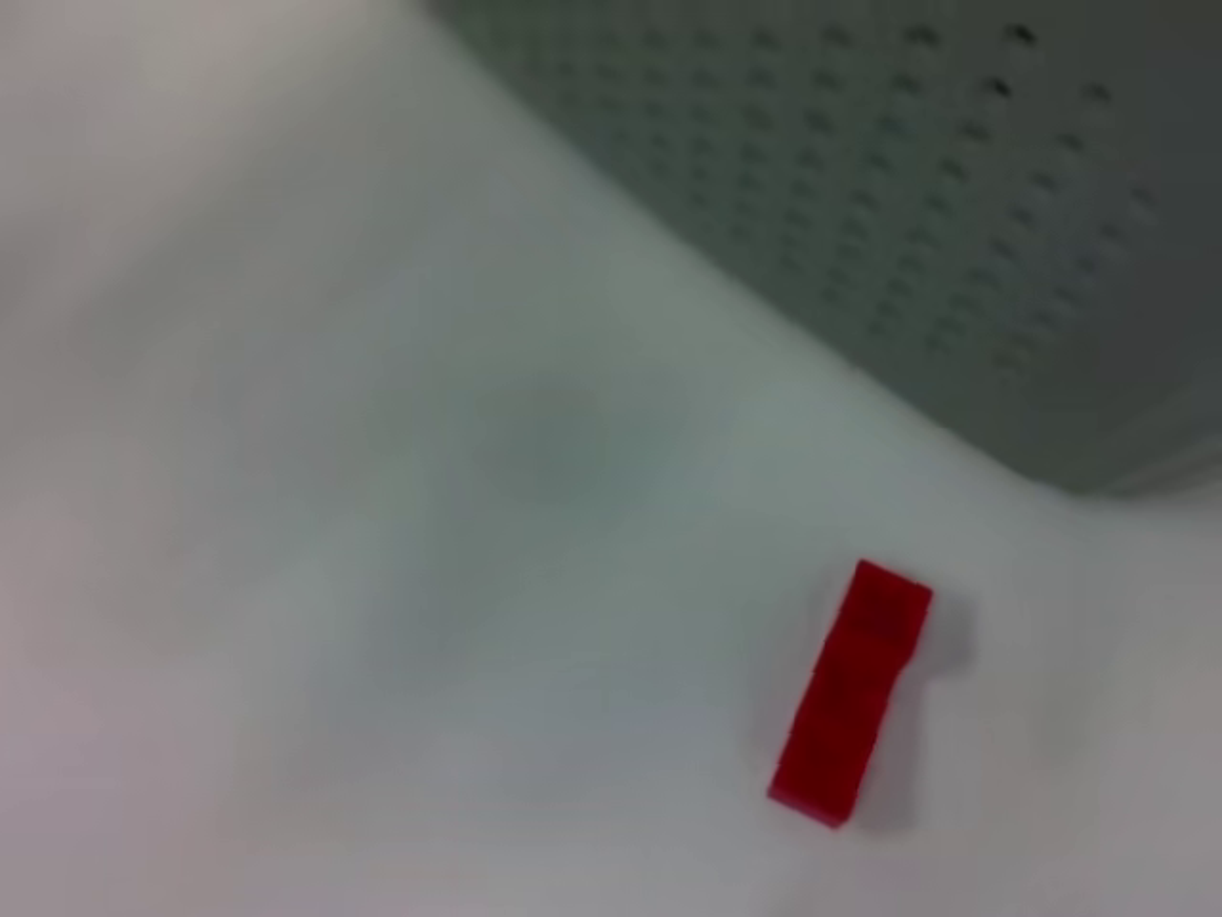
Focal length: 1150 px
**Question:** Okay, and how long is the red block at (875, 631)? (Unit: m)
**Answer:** 0.050 m

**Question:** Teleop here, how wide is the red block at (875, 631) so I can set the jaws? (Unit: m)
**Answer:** 0.015 m

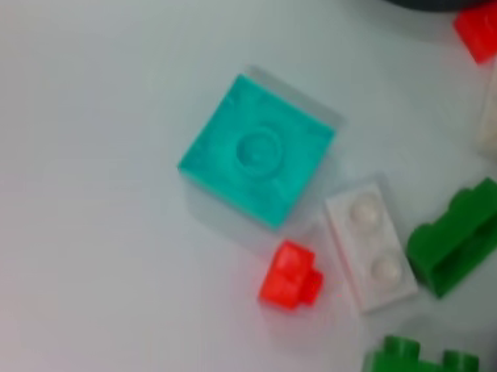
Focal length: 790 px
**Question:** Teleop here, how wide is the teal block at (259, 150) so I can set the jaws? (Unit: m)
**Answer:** 0.032 m

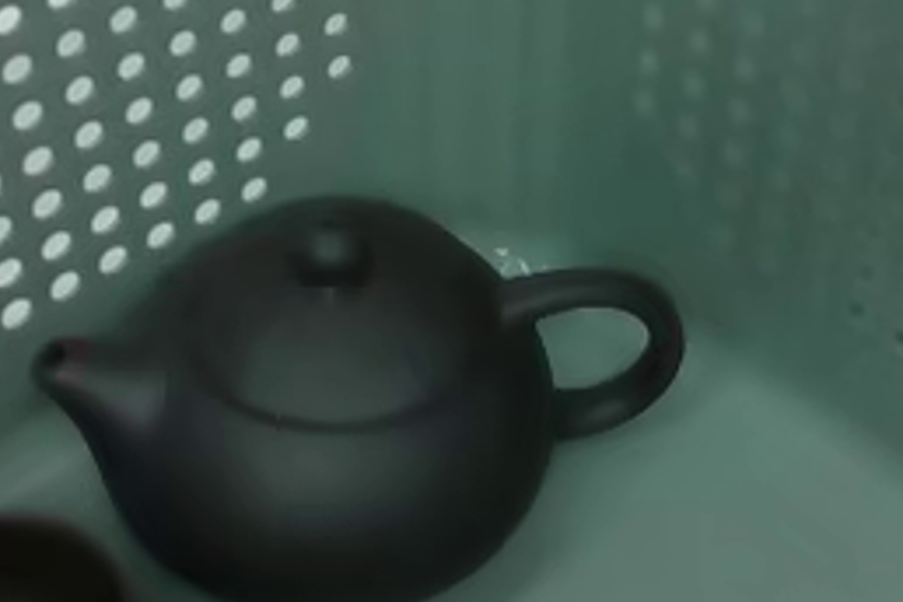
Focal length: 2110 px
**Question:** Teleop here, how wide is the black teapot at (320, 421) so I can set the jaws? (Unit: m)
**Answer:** 0.088 m

